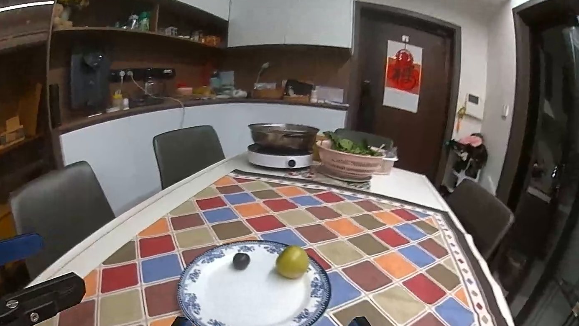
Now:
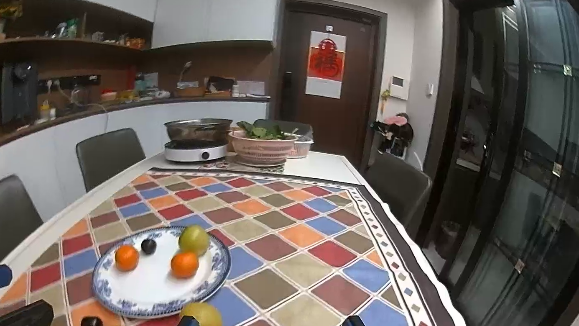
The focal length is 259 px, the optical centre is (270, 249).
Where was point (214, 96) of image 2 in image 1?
[293, 100]
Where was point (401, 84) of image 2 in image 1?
[476, 102]
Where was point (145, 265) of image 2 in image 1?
[238, 282]
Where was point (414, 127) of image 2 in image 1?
[488, 149]
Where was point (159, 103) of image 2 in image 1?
[236, 102]
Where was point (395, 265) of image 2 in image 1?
[479, 306]
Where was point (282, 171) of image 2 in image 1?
[369, 188]
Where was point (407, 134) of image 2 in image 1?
[481, 156]
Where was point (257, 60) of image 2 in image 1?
[335, 66]
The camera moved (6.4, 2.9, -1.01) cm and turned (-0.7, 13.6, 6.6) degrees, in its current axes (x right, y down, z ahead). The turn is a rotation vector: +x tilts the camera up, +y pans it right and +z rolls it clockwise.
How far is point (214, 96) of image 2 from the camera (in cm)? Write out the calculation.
In image 1: (293, 100)
Lens distortion: too large to triangulate
Depth ≈ 179.5 cm
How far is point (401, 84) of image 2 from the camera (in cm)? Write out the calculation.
In image 1: (476, 102)
Lens distortion: too large to triangulate
Depth ≈ 176.5 cm
